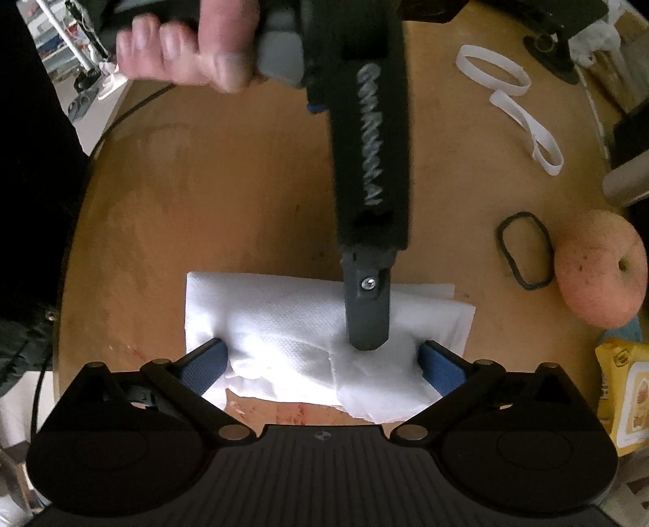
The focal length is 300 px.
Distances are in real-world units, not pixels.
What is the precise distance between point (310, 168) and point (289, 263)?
0.065 metres

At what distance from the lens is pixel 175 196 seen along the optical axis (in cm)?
19.1

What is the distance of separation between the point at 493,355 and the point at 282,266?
146mm

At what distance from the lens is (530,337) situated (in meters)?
0.167

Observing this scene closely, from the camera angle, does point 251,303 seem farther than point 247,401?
No

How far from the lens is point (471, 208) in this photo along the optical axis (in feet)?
0.594

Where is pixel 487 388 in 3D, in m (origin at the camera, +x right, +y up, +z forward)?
(0.046, -0.030, 0.071)

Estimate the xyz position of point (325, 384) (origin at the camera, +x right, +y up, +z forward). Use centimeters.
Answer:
(0.1, -4.5, 12.4)

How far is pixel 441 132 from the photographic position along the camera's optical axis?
0.623 ft

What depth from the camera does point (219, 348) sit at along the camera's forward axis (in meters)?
0.118

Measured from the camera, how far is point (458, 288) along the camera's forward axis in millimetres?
174

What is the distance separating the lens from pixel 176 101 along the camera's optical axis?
0.675 feet

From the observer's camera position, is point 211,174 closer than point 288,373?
No

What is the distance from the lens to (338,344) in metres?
0.121

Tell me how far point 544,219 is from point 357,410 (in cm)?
19.0

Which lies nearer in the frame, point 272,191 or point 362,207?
point 362,207

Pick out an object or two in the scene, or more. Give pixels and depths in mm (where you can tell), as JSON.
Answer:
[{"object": "black rubber band", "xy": [525, 251]}, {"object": "yellow packet", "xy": [624, 388]}, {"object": "round wooden table", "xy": [203, 182], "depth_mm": 191}, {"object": "white strap", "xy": [502, 99], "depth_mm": 184}, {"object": "cable", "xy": [121, 118]}, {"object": "apple", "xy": [600, 270]}]

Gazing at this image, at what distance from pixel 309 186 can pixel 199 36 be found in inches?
4.83
